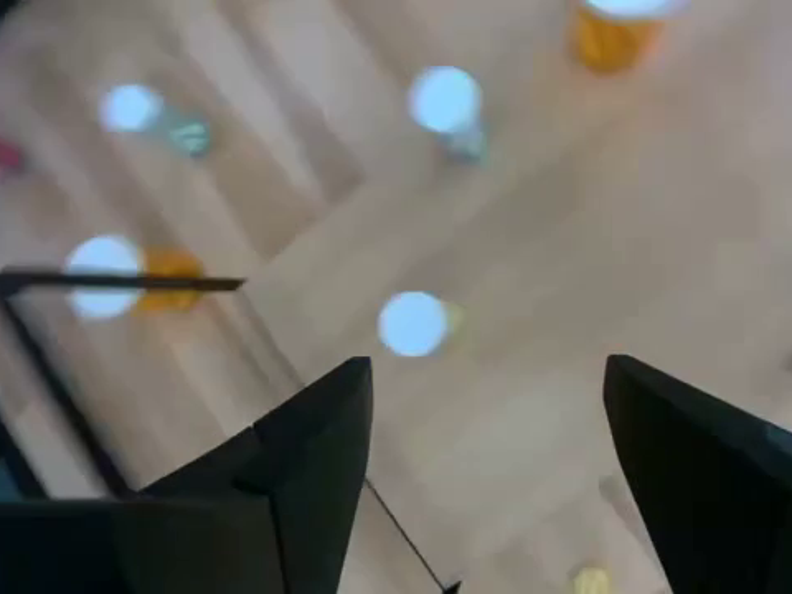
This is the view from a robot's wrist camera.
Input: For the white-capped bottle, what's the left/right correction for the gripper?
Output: 1.0 in left.
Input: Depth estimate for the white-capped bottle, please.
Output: 8.4 in.
